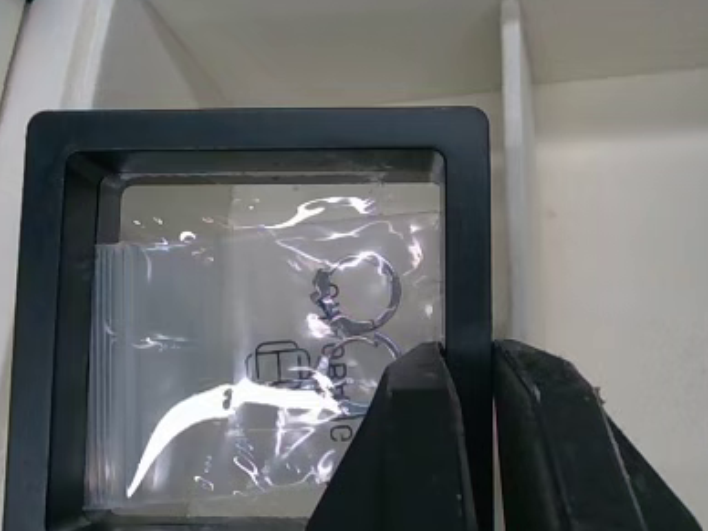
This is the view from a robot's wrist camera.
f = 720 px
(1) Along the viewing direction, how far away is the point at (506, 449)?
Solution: 0.09 meters.
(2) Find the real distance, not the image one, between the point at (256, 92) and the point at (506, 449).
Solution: 0.13 meters.
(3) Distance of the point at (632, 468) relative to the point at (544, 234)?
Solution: 0.10 meters.
